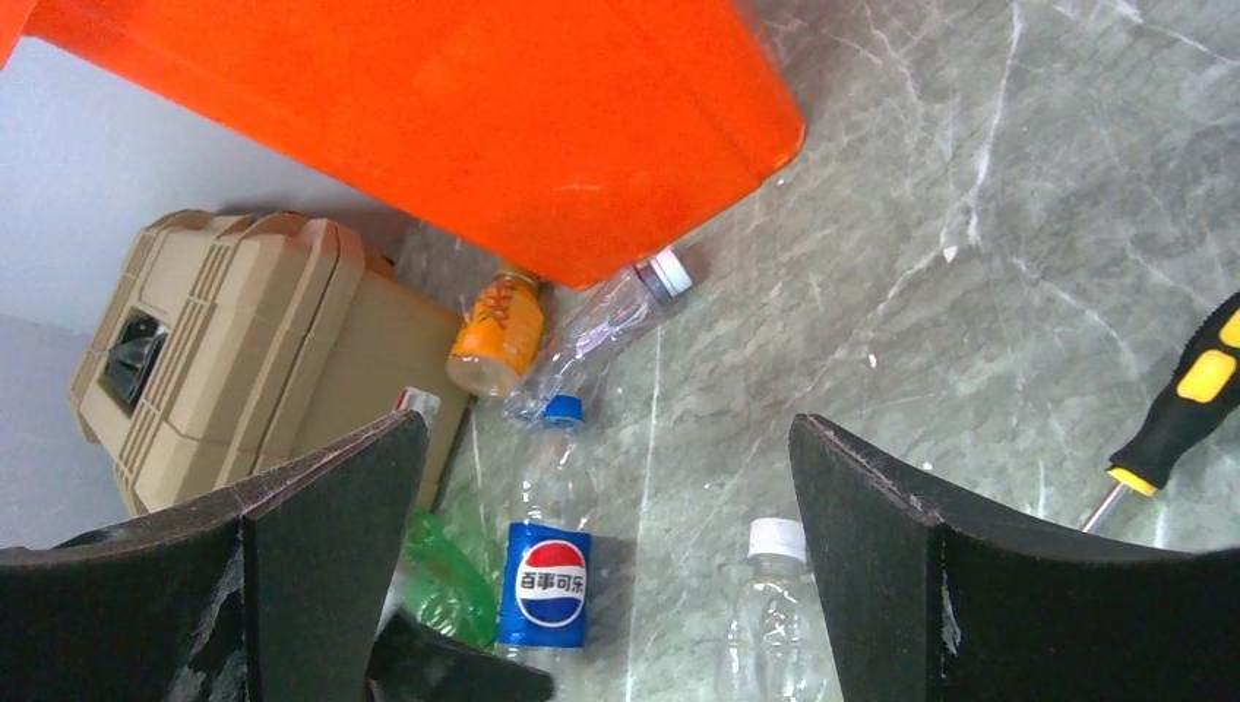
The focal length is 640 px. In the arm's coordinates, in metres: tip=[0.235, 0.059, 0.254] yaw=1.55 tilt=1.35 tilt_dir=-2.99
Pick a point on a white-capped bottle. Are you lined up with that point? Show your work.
White-capped bottle: pixel (768, 614)
Spot straight below the gripper: (919, 538)
Error right in the picture ≈ -0.089 m
Error up in the picture ≈ -0.035 m
Picture right, in the arm's axes = (cos(yaw), sin(yaw)) = (cos(1.55), sin(1.55)) = (0.021, 1.000)
Picture up, in the arm's axes = (-sin(yaw), cos(yaw)) = (-1.000, 0.021)
Move = error right * picture right + error up * picture up = -0.089 * (0.021, 1.000) + (-0.035) * (-1.000, 0.021) = (0.033, -0.090) m
Target = tip + move = (0.235, 0.059) + (0.033, -0.090) = (0.268, -0.031) m
Length of the move = sqrt(0.033^2 + (-0.090)^2) = 0.096 m
Lined up (within 0.02 m)? 0.096 >= 0.02, so no
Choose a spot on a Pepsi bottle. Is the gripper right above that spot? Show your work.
Pepsi bottle: pixel (553, 578)
Spot straight below the gripper: (919, 538)
Error right in the picture ≈ -0.214 m
Error up in the picture ≈ -0.011 m
Picture right, in the arm's axes = (cos(yaw), sin(yaw)) = (cos(1.55), sin(1.55)) = (0.021, 1.000)
Picture up, in the arm's axes = (-sin(yaw), cos(yaw)) = (-1.000, 0.021)
Move = error right * picture right + error up * picture up = -0.214 * (0.021, 1.000) + (-0.011) * (-1.000, 0.021) = (0.007, -0.214) m
Target = tip + move = (0.235, 0.059) + (0.007, -0.214) = (0.242, -0.155) m
Length of the move = sqrt(0.007^2 + (-0.214)^2) = 0.214 m
Lined up (within 0.02 m)? 0.214 >= 0.02, so no
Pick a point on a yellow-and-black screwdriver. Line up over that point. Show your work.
Yellow-and-black screwdriver: pixel (1177, 402)
Spot straight below the gripper: (919, 538)
Error right in the picture ≈ 0.118 m
Error up in the picture ≈ 0.042 m
Picture right, in the arm's axes = (cos(yaw), sin(yaw)) = (cos(1.55), sin(1.55)) = (0.021, 1.000)
Picture up, in the arm's axes = (-sin(yaw), cos(yaw)) = (-1.000, 0.021)
Move = error right * picture right + error up * picture up = 0.118 * (0.021, 1.000) + 0.042 * (-1.000, 0.021) = (-0.040, 0.119) m
Target = tip + move = (0.235, 0.059) + (-0.040, 0.119) = (0.195, 0.178) m
Length of the move = sqrt((-0.040)^2 + 0.119^2) = 0.126 m
Already lined up (within 0.02 m)? 0.126 >= 0.02, so no
